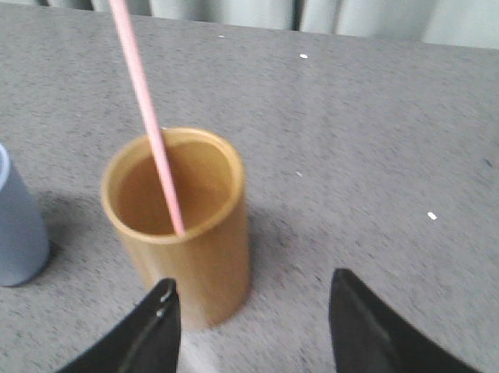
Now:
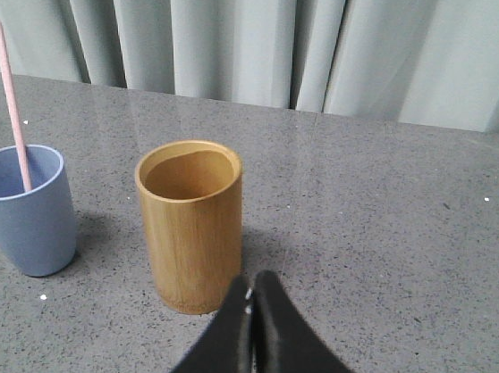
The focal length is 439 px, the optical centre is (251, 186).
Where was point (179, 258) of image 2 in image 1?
hidden
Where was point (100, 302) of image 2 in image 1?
[85, 317]
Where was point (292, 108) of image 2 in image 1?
[297, 29]
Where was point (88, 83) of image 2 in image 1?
[46, 6]
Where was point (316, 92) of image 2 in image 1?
[327, 9]
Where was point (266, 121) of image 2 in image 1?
[268, 51]
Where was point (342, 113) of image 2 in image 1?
[358, 34]
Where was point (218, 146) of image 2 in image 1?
[209, 136]
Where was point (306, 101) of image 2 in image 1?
[313, 19]
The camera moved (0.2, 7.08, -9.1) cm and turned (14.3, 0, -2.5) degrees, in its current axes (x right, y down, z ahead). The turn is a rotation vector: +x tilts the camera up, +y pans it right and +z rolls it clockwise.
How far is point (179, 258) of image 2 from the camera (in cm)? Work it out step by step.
Same point in image 1: hidden, so can't triangulate
Depth by eye ≈ 33.6 cm
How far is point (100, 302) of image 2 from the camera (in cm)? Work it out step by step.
Same point in image 1: (85, 317)
Lens distortion: small
With the camera's turn undone = (85, 317) rotated by (-14.3, 0, 2.5) degrees = (57, 440)
Parallax in y = 440 − 302 = 138 px
Pixels from centre = 440 − 186 = 254 px
Depth = (focal length × move down − pixels from centre × move ahead) ÷ parallax = (439 × 7.08 − 254 × (-9.1)) ÷ 138 = (3108.12 − (-2311.4)) ÷ 138 = 5419.52 ÷ 138 = 39.3 cm
